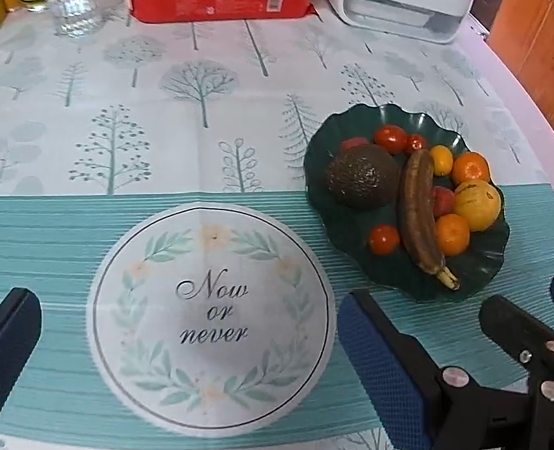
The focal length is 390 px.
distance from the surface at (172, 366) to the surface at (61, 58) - 43.0 centimetres
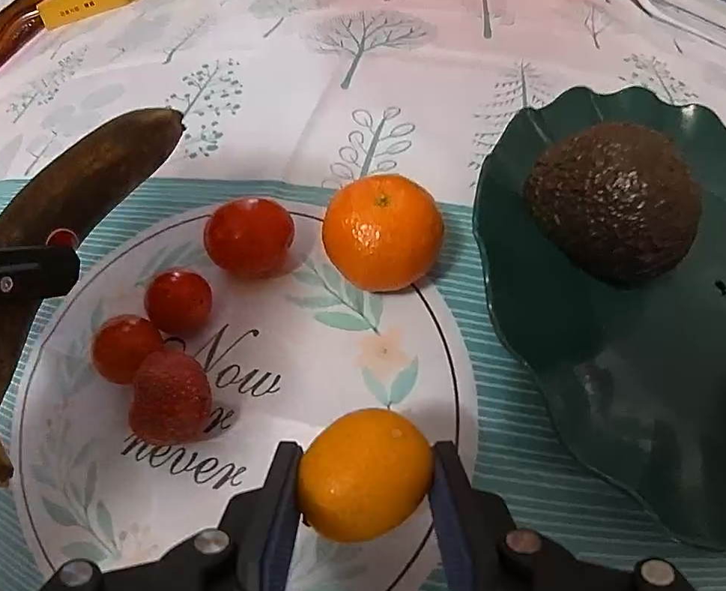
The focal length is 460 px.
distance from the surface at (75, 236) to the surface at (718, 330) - 25.8 centimetres
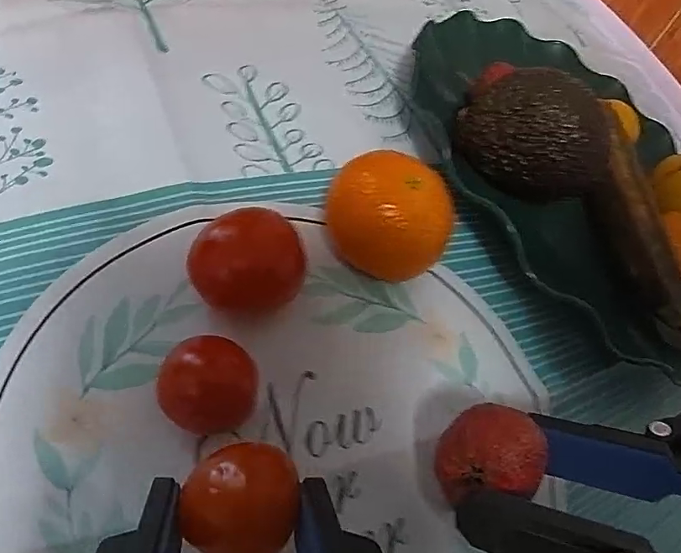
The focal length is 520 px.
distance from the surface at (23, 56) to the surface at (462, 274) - 21.9 centimetres
